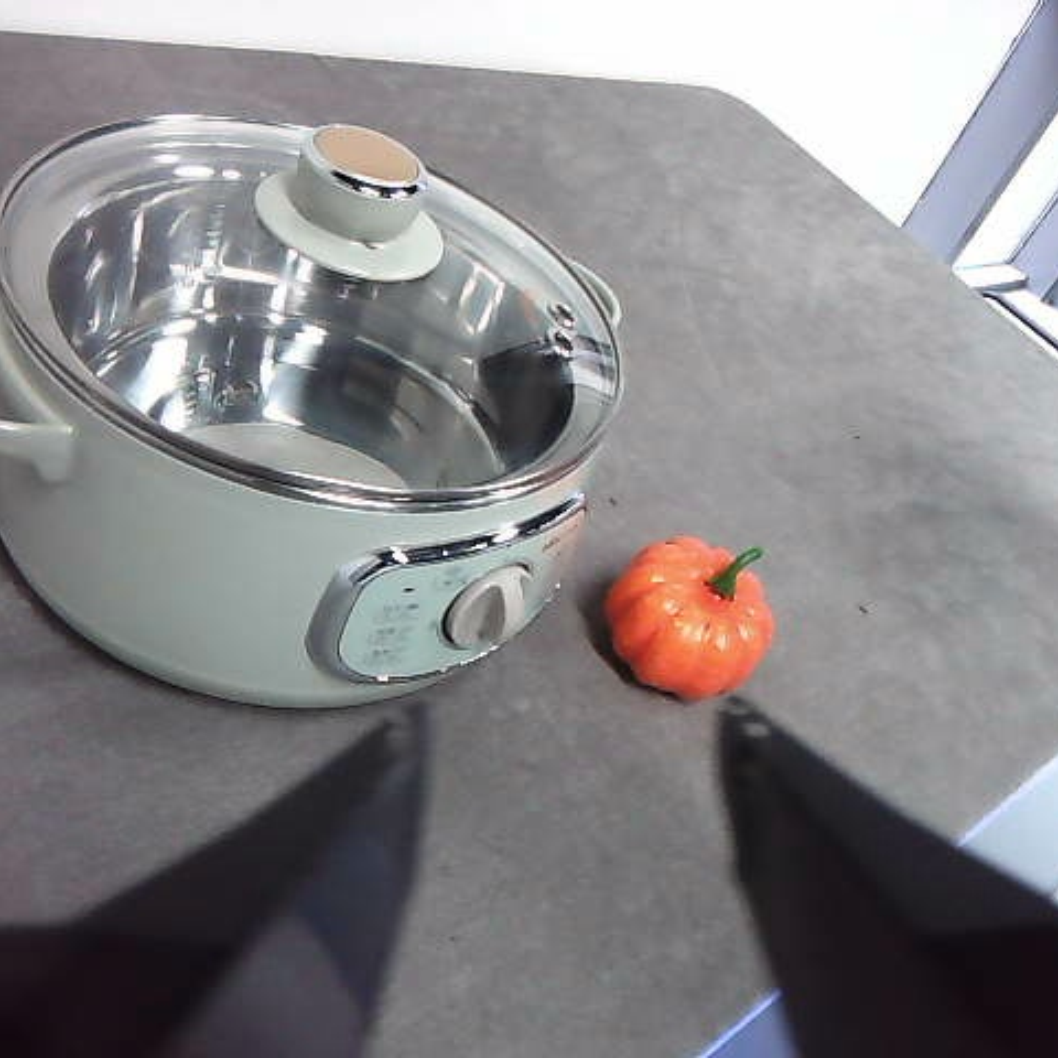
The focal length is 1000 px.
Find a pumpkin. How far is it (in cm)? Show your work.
Location: (688, 616)
Edge pixels: (675, 538), (704, 696)
Size in the image = √((704 - 675)² + (696 - 538)²) = 161 px
Physical size ≈ 8.0 cm
Distance from the camera = focal length · physical size / size in the image = 1000 · 8.0 / 161 = 49.7 cm
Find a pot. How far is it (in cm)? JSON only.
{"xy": [303, 395], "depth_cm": 50.9}
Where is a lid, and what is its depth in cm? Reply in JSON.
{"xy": [283, 303], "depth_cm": 47.0}
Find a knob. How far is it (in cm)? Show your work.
Location: (483, 616)
Edge pixels: (444, 632), (523, 592)
Size in the image = √((523 - 444)² + (632 - 592)²) = 89 px
Physical size ≈ 3.3 cm
Distance from the camera = focal length · physical size / size in the image = 1000 · 3.3 / 89 = 37.1 cm
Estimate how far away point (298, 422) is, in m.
0.519
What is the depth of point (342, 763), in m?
0.110
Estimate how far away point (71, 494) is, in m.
0.340
